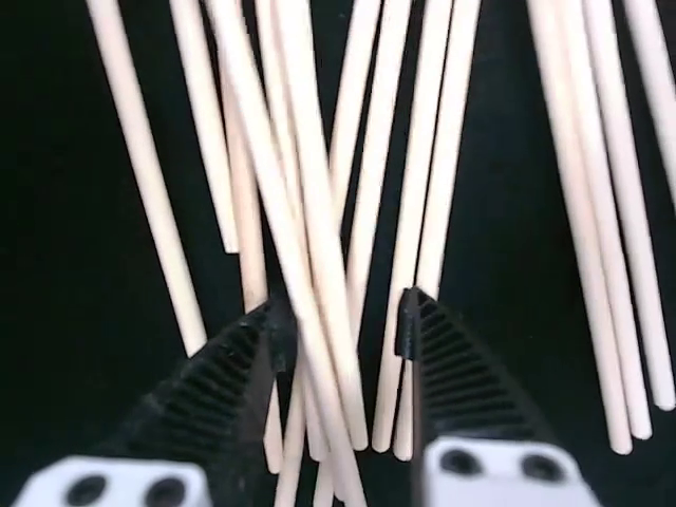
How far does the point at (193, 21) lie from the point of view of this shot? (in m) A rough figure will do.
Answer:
About 0.11 m.
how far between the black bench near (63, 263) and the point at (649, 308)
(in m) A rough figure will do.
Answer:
About 0.16 m.
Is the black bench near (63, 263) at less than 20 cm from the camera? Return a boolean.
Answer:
True
